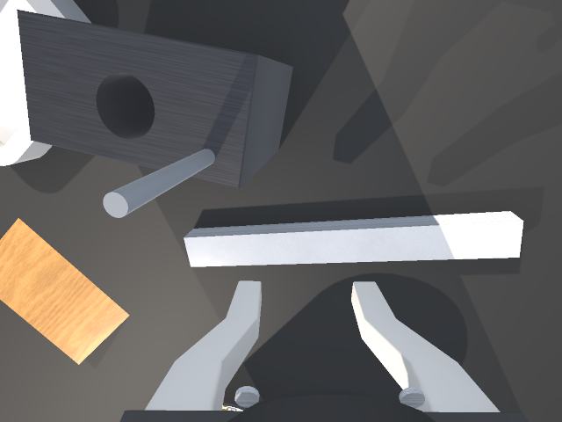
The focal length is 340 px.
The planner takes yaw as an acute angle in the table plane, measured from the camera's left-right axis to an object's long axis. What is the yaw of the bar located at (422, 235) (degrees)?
roughly 8 deg
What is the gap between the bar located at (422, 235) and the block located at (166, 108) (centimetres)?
roughly 3.7 cm
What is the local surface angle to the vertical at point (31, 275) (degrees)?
roughly 81 deg
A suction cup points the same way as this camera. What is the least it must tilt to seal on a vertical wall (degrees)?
roughly 67 deg
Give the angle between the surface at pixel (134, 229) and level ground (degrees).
roughly 0 deg
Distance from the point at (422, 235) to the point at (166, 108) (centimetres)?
roughly 11.7 cm
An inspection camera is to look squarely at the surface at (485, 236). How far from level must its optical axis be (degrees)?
roughly 90 deg
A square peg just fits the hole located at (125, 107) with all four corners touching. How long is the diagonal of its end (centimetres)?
roughly 1.9 cm
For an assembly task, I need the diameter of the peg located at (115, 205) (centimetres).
roughly 0.5 cm
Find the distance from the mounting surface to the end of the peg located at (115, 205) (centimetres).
roughly 4.3 cm
